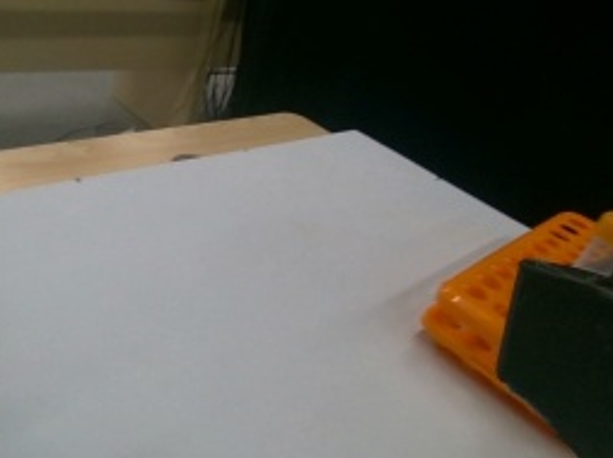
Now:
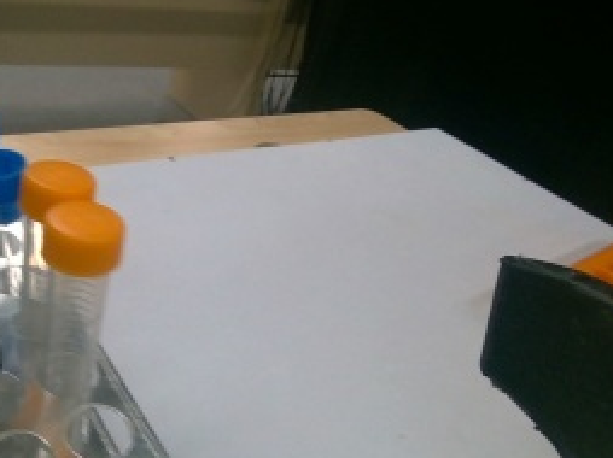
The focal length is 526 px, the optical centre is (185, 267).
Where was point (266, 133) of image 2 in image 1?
[186, 145]
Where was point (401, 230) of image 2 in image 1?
[311, 240]
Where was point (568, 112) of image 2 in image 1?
[489, 104]
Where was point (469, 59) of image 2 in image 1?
[397, 54]
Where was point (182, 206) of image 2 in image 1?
[85, 230]
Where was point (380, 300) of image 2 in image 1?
[282, 316]
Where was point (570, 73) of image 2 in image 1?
[489, 67]
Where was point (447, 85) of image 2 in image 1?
[379, 80]
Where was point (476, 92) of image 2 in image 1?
[406, 87]
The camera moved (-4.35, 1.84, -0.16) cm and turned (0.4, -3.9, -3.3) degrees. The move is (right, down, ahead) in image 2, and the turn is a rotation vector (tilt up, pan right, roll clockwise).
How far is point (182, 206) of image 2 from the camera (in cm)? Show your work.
In image 1: (85, 230)
Lens distortion: small
With the camera's turn undone = (85, 230) rotated by (-0.4, 3.9, 3.3) degrees = (124, 229)
Parallax in x = 124 - 182 = -58 px
Pixels from centre = 124 - 185 = -61 px
Depth = (focal length * move right - pixels from centre * move ahead) / parallax = (526 * (-4.35) - (-61) * (-0.16)) / (-58) = (-2288.1 - 9.76) / (-58) = -2297.86 / (-58) = 39.6 cm
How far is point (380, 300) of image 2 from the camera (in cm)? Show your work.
In image 1: (282, 316)
Lens distortion: small
With the camera's turn undone = (282, 316) rotated by (-0.4, 3.9, 3.3) degrees = (316, 327)
Parallax in x = 316 - 380 = -64 px
Pixels from centre = 316 - 185 = 131 px
Depth = (focal length * move right - pixels from centre * move ahead) / parallax = (526 * (-4.35) - 131 * (-0.16)) / (-64) = (-2288.1 - (-20.96)) / (-64) = -2267.14 / (-64) = 35.4 cm
